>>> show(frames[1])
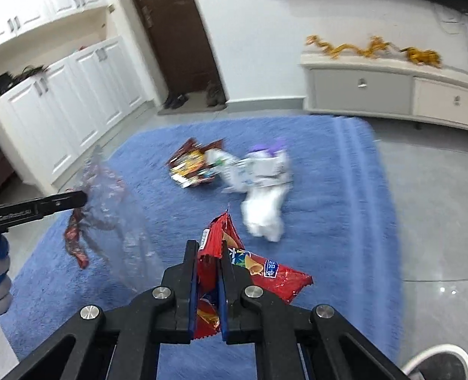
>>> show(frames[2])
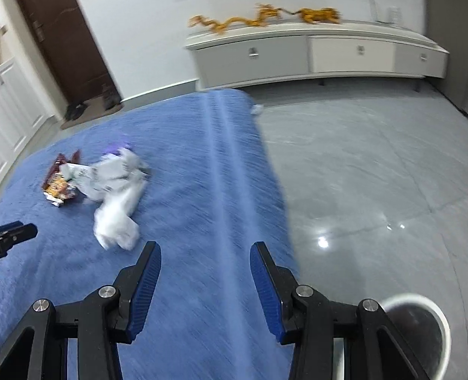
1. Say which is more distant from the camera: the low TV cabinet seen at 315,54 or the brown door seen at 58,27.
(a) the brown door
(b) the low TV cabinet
a
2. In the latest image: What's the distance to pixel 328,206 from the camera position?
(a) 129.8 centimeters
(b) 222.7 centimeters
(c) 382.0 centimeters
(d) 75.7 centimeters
d
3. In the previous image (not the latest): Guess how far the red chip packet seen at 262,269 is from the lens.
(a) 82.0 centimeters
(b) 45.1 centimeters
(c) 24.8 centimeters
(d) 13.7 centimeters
d
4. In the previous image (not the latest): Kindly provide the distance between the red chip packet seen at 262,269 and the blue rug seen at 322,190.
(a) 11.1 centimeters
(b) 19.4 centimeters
b
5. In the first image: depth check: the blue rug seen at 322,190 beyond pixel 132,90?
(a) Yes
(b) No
b
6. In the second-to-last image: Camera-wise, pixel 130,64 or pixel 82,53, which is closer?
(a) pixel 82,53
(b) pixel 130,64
a
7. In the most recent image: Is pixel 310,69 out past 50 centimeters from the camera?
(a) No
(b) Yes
b
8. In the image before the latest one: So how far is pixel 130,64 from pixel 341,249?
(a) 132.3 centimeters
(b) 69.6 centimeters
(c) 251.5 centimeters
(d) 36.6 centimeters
c
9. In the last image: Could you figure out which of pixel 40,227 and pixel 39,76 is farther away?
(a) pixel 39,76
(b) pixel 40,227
a
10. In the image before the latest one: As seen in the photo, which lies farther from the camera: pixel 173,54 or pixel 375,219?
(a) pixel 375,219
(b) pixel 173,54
b
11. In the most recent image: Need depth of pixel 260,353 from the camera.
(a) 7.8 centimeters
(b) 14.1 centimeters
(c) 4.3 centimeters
b
